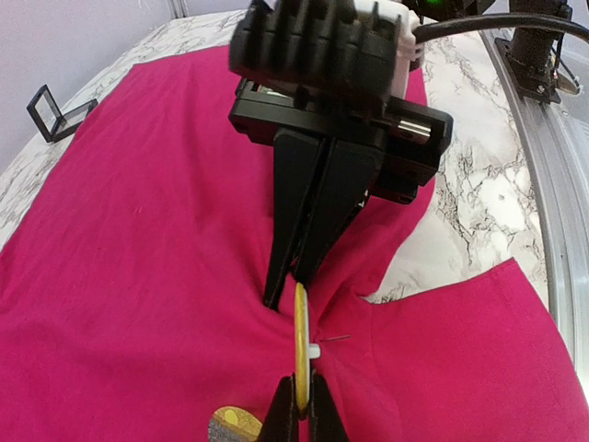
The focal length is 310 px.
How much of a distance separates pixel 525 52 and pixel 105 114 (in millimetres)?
599

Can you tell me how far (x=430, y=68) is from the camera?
0.338 m

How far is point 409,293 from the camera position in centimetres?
18.4

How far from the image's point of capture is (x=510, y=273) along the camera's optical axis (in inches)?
7.06

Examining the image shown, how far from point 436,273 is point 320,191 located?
0.112 m

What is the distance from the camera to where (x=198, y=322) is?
0.591ft

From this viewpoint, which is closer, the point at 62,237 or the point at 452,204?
the point at 452,204

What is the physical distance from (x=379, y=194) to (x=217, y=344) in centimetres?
12.7

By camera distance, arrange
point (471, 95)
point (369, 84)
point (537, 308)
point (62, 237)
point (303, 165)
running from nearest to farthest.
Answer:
point (369, 84)
point (303, 165)
point (537, 308)
point (62, 237)
point (471, 95)

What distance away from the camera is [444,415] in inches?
5.35

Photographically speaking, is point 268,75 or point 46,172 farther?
point 46,172

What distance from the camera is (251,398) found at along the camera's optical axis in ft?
0.488

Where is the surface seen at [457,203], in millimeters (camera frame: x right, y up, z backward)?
(121, 18, -218)

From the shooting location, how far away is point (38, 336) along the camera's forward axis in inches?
7.21

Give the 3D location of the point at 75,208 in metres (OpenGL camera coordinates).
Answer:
(-0.229, 0.019, -0.260)

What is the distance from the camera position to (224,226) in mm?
224
